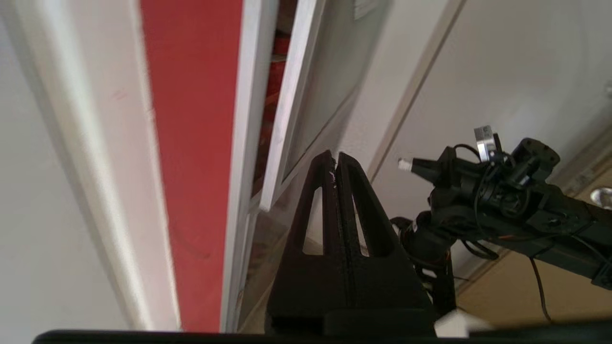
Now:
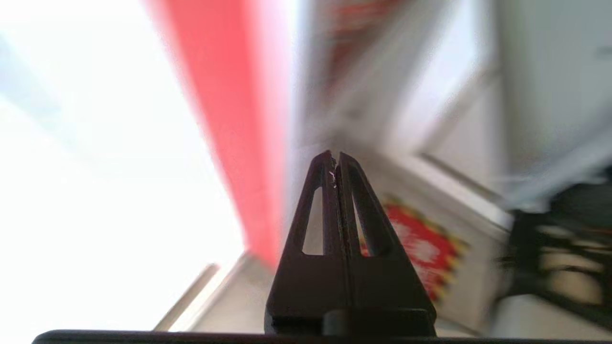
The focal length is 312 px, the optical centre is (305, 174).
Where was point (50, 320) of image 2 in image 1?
out of view
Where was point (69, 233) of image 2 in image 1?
[64, 284]
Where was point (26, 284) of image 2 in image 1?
[20, 328]
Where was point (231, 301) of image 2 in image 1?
out of view
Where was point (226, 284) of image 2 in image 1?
out of view
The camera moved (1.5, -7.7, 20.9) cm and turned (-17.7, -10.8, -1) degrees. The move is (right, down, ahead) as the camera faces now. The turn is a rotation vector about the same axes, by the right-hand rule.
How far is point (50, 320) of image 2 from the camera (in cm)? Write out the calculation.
In image 1: out of view, so can't triangulate
Depth by eye ≈ 46.5 cm
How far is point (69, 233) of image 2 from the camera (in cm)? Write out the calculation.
In image 1: (64, 284)
Lens distortion: small
With the camera's turn undone = (64, 284) rotated by (17.7, 10.8, 1) degrees = (155, 174)
Parallax in x = 155 - 69 = 86 px
Pixels from centre = 155 - 305 = -150 px
Depth = (focal length × move right - pixels from centre × move ahead) / parallax = (312 × 1.5 - (-150) × 20.9) / 86 = (468 - (-3135)) / 86 = 3603 / 86 = 41.9 cm
